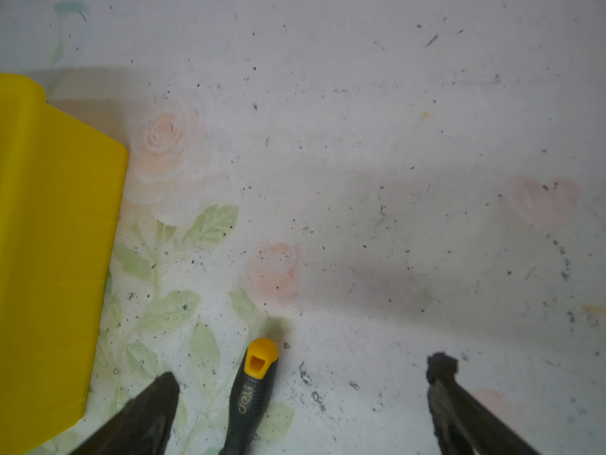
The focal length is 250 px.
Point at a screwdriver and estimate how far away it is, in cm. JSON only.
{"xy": [252, 386], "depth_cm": 15.5}
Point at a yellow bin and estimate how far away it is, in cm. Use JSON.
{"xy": [35, 177], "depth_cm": 15.0}
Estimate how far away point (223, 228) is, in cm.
19.5
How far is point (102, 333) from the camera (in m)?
0.211
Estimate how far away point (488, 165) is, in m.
0.158
